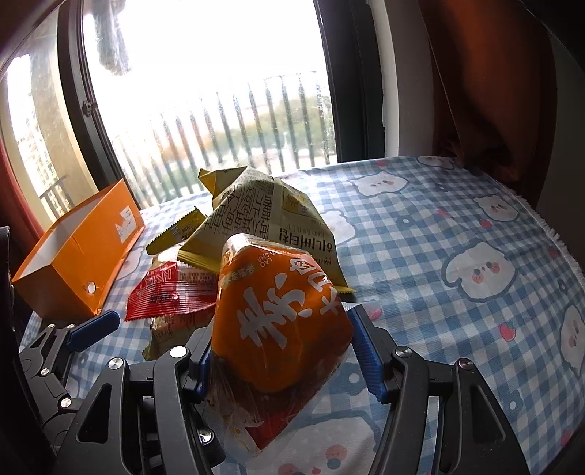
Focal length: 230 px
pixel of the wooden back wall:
wooden back wall not found
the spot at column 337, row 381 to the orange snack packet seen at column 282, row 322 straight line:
10 centimeters
